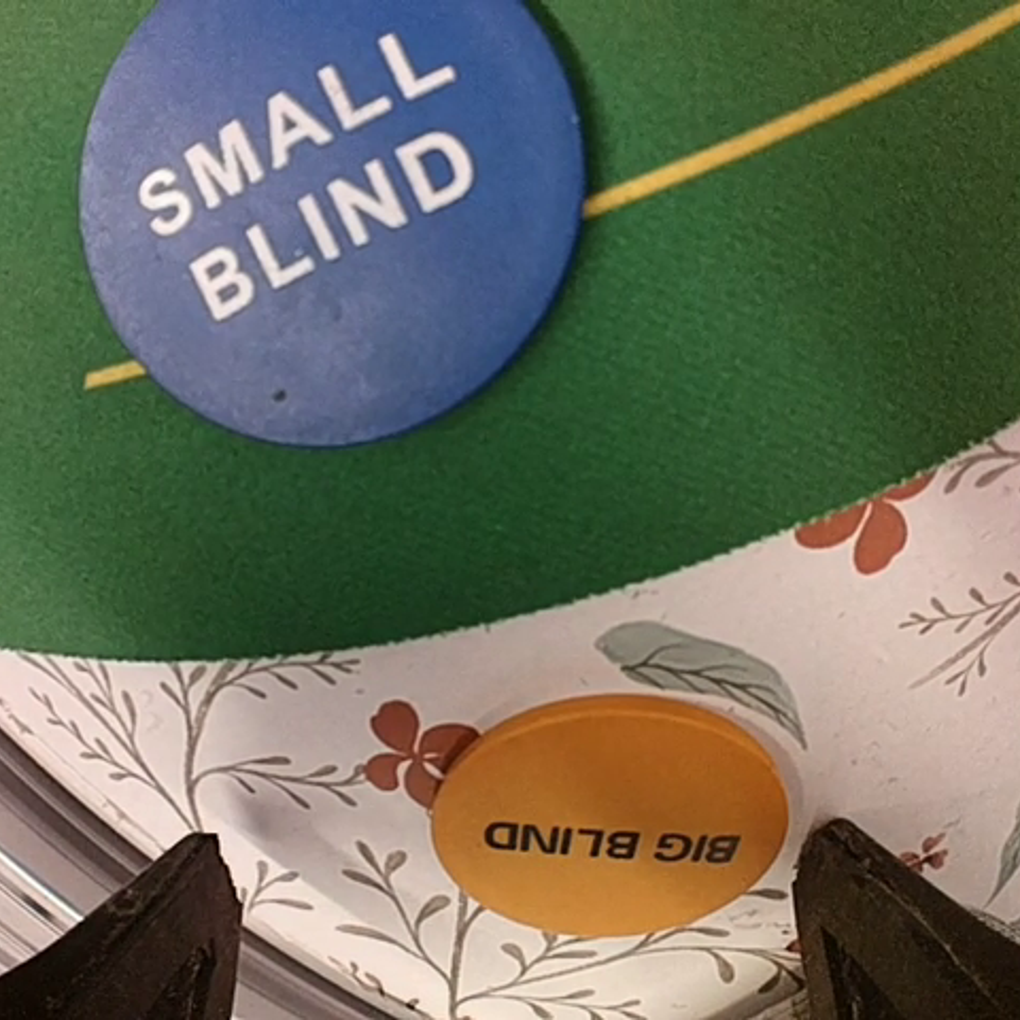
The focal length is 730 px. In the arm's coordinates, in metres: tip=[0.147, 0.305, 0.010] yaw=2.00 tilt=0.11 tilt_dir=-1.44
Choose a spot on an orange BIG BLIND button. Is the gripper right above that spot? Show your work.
Orange BIG BLIND button: pixel (619, 812)
Where the gripper would land: (517, 876)
Offset right in the image ~ 0.014 m
Offset up in the image ~ 0.013 m
Image right, in the arm's axes = (cos(yaw), sin(yaw)) = (cos(2.00), sin(2.00)) = (-0.416, 0.909)
Image up, in the arm's axes = (-sin(yaw), cos(yaw)) = (-0.909, -0.416)
Move = offset right * image right + offset up * image up = 0.014 * (-0.416, 0.909) + 0.013 * (-0.909, -0.416) = (-0.018, 0.007) m
New position = tip + move = (0.147, 0.305) + (-0.018, 0.007) = (0.129, 0.312) m
Distance to move = sqrt((-0.018)**2 + 0.007**2) = 0.019 m
Lined up (within 0.02 m)? 0.019 < 0.02, so yes
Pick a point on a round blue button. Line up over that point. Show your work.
Round blue button: pixel (330, 196)
Where the gripper would land: (517, 876)
Offset right in the image ~ -0.014 m
Offset up in the image ~ 0.087 m
Image right, in the arm's axes = (cos(yaw), sin(yaw)) = (cos(2.00), sin(2.00)) = (-0.416, 0.909)
Image up, in the arm's axes = (-sin(yaw), cos(yaw)) = (-0.909, -0.416)
Move = offset right * image right + offset up * image up = -0.014 * (-0.416, 0.909) + 0.087 * (-0.909, -0.416) = (-0.073, -0.049) m
New position = tip + move = (0.147, 0.305) + (-0.073, -0.049) = (0.074, 0.256) m
Distance to move = sqrt((-0.073)**2 + (-0.049)**2) = 0.088 m
Lined up before moving (within 0.02 m)? 0.088 >= 0.02, so no
